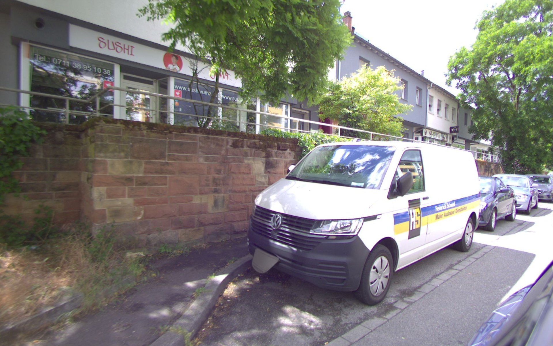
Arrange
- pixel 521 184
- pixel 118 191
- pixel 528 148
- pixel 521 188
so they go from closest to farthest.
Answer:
1. pixel 118 191
2. pixel 521 188
3. pixel 521 184
4. pixel 528 148

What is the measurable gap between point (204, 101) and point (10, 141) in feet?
10.0

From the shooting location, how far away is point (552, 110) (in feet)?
60.4

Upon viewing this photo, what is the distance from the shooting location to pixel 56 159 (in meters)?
4.58

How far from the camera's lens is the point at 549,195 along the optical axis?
14934 millimetres

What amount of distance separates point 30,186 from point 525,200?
46.8 ft

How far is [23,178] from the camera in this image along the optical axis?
4.32 meters

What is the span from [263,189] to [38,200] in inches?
137

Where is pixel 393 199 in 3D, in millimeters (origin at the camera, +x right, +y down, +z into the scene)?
(1444, 343, 3408)

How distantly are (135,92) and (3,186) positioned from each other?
89.9 inches

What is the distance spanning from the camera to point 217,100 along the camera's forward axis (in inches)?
213

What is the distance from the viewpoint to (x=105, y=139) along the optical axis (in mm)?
3801

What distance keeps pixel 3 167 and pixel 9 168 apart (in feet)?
0.24

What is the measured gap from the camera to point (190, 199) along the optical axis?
461cm

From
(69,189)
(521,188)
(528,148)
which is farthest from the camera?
(528,148)

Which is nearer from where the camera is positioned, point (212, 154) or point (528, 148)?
point (212, 154)

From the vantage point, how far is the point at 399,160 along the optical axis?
367cm

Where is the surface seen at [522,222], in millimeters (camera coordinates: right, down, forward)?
(7624, 1539, 8748)

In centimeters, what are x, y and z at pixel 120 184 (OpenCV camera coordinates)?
(-210, 19, 393)

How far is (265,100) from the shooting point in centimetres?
464

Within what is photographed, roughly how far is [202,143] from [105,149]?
4.66 feet

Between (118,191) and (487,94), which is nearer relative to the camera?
(118,191)

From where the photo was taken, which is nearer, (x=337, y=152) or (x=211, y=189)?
(x=211, y=189)
